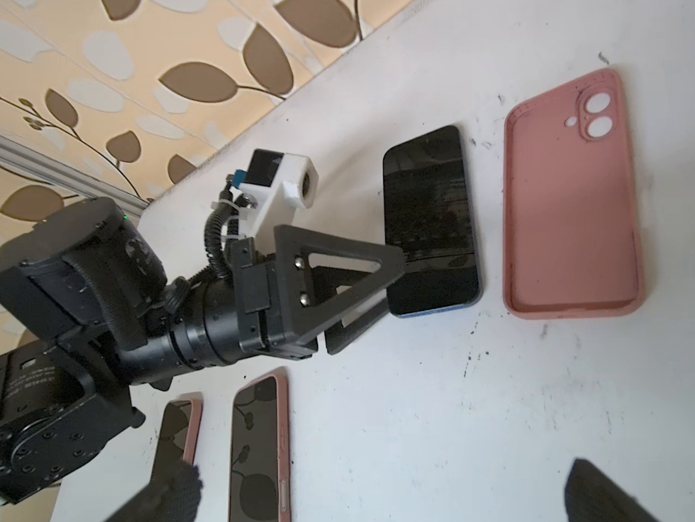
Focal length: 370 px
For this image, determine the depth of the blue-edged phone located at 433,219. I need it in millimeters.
290
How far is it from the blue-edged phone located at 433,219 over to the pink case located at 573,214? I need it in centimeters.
9.9
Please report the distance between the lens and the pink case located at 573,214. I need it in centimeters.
22.7
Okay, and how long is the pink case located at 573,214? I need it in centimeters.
15.5
